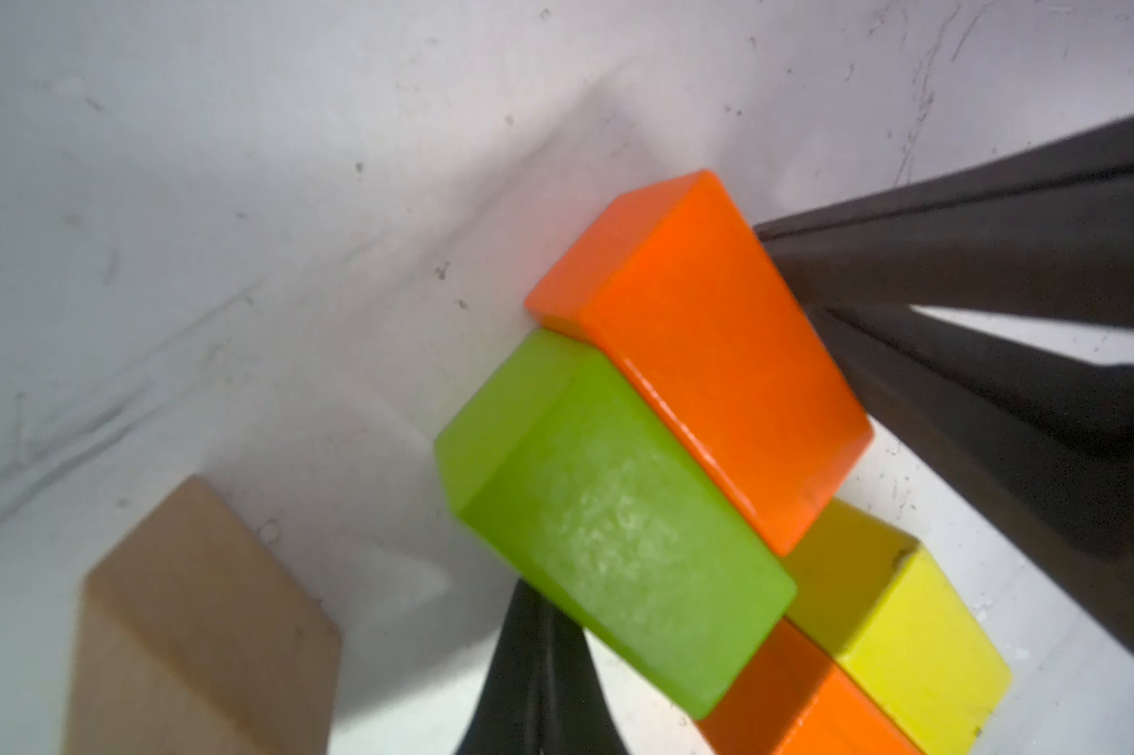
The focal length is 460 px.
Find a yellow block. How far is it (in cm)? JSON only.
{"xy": [904, 638], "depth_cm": 9.6}
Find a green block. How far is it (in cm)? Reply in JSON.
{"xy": [618, 533], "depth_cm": 6.8}
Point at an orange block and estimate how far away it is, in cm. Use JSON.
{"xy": [715, 360], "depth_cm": 7.1}
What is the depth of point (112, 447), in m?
0.072
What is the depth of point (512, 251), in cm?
8.9
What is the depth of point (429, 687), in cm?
9.5
